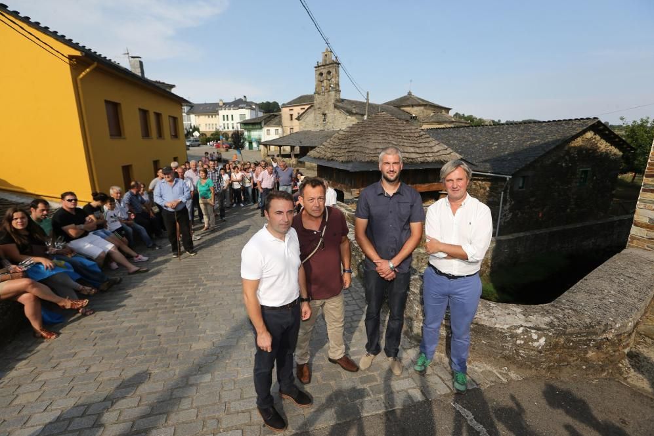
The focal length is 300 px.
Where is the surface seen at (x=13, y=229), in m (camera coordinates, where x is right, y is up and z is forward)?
(-4.49, -0.16, 4.31)

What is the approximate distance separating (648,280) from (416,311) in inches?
111

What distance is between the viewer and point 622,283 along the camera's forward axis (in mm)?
3528

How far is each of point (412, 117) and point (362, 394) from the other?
143 ft

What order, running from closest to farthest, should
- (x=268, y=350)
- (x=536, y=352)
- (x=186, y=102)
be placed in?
1. (x=268, y=350)
2. (x=536, y=352)
3. (x=186, y=102)

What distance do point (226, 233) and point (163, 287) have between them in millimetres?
3669

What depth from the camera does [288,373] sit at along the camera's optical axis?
2859 mm

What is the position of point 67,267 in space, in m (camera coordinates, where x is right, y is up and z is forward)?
(-4.10, -0.78, 4.76)

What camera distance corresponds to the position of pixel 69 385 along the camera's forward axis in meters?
3.09

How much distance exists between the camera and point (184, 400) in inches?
113

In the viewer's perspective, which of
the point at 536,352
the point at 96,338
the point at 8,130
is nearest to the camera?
the point at 536,352

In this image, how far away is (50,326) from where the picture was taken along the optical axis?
416 centimetres

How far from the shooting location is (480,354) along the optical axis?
319 centimetres

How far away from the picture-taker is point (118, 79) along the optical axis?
486 inches

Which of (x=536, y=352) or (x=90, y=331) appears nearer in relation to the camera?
(x=536, y=352)

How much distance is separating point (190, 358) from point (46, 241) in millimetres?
3390

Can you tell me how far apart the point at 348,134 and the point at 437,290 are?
5.58 m

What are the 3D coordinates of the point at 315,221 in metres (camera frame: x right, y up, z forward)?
(-0.11, -0.03, 2.92)

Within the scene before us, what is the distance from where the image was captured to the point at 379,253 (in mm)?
3119

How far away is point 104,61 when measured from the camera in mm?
10873

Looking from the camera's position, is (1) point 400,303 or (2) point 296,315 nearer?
(2) point 296,315

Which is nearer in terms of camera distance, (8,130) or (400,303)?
(400,303)

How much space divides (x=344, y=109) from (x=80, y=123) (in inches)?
1004
